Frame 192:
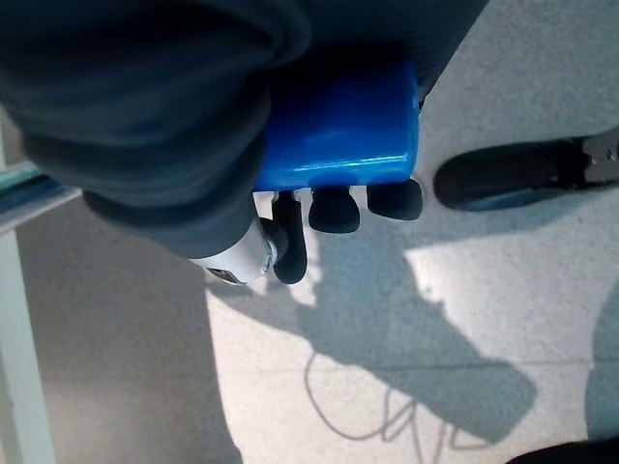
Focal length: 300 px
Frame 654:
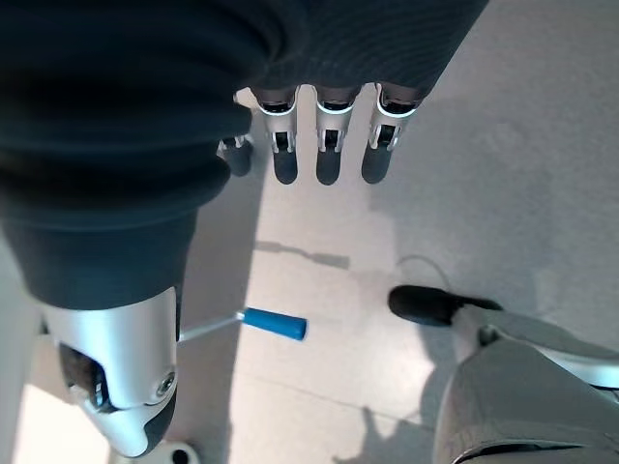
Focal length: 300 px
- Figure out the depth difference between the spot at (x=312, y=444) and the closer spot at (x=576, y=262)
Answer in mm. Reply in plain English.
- Roughly 121 mm farther from the camera.
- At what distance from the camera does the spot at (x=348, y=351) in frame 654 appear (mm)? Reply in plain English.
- It's 616 mm away.
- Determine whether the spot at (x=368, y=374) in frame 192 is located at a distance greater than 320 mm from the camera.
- Yes.
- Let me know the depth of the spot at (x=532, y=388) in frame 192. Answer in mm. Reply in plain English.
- 387 mm, roughly.
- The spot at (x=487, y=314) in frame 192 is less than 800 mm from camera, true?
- Yes.
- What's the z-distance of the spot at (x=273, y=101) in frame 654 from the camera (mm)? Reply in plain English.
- Estimated at 136 mm.
